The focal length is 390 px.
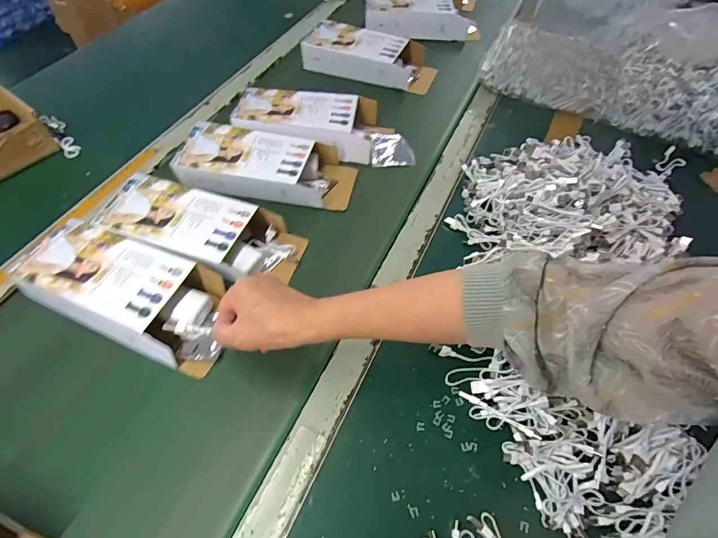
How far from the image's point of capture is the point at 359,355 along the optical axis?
447 millimetres

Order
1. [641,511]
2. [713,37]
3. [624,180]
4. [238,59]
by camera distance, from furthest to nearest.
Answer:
1. [238,59]
2. [713,37]
3. [624,180]
4. [641,511]

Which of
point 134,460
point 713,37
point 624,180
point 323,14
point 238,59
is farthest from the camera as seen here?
point 238,59

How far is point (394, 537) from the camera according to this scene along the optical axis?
0.35 metres

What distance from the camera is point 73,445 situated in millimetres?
395

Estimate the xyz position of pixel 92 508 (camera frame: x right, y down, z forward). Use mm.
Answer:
(-257, 232, 380)

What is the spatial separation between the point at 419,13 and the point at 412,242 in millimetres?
579

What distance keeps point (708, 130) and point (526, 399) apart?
55.0 cm

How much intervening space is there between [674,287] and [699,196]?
19.02 inches

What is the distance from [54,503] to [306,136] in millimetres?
523

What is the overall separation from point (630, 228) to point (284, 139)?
487 millimetres

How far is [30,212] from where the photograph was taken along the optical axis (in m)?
0.58

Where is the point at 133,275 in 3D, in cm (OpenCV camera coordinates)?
(-26.1, 0.8, 45.6)

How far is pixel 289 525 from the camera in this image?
35.9 cm

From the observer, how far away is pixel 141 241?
482 millimetres

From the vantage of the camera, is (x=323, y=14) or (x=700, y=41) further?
(x=323, y=14)

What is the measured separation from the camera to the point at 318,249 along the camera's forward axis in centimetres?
66.3

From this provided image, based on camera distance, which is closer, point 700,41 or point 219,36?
point 700,41

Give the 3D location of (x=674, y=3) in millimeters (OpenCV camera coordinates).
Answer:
(712, -600, 888)

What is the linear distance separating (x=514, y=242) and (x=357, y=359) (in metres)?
0.24

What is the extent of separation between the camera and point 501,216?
0.53 metres

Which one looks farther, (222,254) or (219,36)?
(219,36)

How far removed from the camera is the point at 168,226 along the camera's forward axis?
1.622ft
